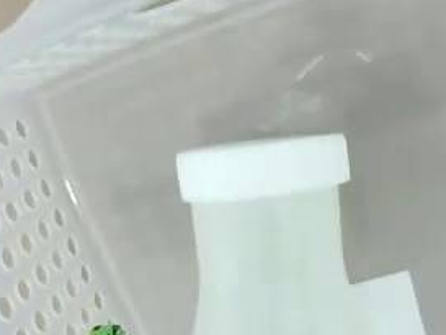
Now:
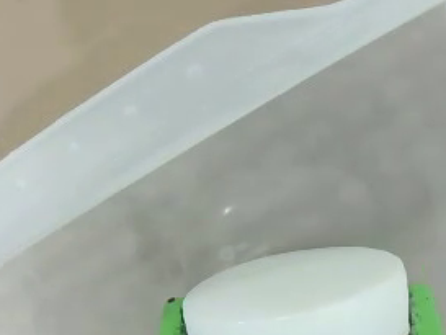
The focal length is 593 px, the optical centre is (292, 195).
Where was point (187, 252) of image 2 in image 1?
[254, 90]
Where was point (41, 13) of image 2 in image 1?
out of view
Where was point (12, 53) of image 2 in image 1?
out of view
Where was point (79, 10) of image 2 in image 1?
out of view
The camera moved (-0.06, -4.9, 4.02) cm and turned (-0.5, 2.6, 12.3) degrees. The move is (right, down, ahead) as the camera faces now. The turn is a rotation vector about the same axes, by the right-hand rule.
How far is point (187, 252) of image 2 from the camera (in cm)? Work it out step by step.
In image 1: (254, 90)
Lens distortion: small
Without the rotation = (254, 90) rotated by (0.5, -2.6, -12.3) degrees = (205, 98)
Shift in y = 98 - 252 = -154 px
Pixels from centre = 98 - 195 = -97 px
Depth = (focal length * move down - pixels from centre * move ahead) / shift = (593 * (-4.9) - (-97) * 4.02) / (-154) = (-2905.7 - (-389.94)) / (-154) = -2515.76 / (-154) = 16.3 cm
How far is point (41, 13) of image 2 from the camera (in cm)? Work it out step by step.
In image 1: out of view, so can't triangulate
Depth by eye: about 13.8 cm
